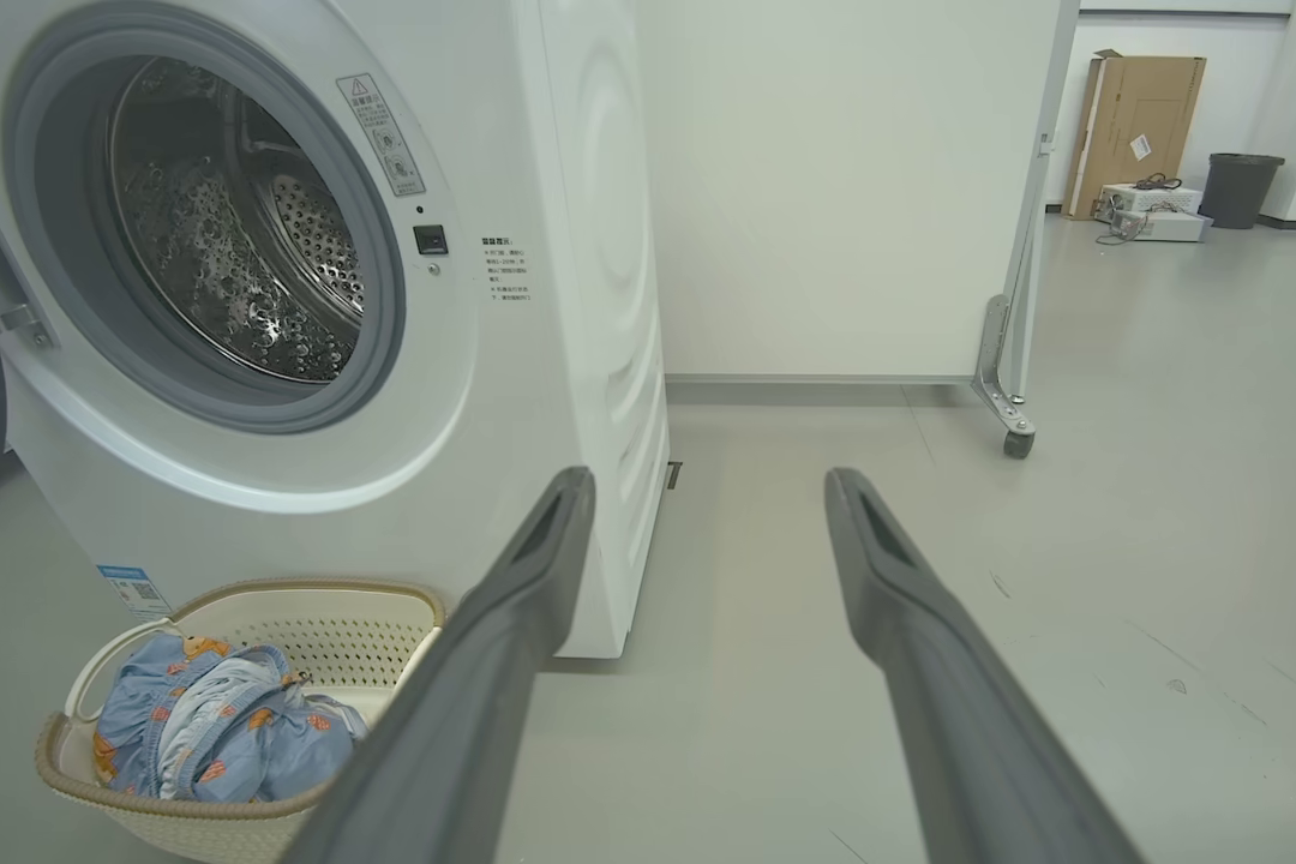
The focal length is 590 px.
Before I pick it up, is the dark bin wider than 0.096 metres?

Yes

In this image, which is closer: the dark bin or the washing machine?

That would be the washing machine.

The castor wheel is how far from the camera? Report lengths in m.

Somewhere near 0.963 metres.

